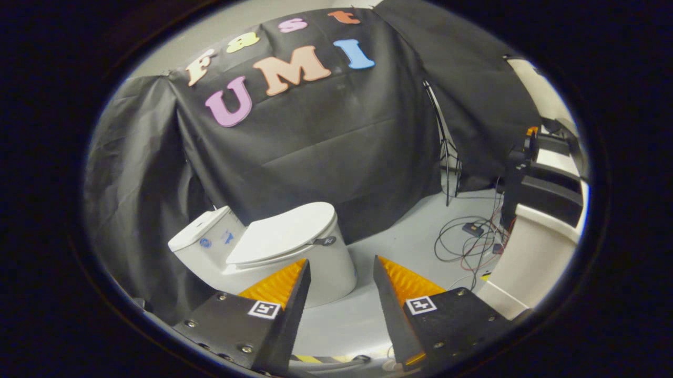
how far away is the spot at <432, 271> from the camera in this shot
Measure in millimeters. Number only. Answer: 567
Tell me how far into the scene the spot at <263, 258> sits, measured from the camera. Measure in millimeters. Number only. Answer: 421
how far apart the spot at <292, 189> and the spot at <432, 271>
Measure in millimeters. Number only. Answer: 832
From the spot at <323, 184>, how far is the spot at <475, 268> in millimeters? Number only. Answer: 873
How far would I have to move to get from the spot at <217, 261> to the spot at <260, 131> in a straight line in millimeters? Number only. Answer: 744
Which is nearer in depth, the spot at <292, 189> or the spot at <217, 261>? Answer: spot at <217, 261>
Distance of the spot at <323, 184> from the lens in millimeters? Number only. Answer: 923
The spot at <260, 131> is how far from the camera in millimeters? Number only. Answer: 789
